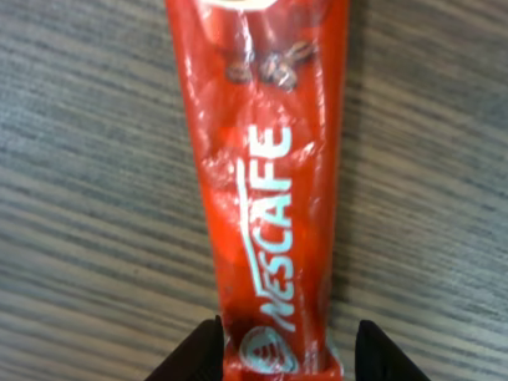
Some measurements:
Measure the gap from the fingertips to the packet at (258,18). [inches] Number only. 2.8
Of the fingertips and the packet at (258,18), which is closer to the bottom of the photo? the fingertips
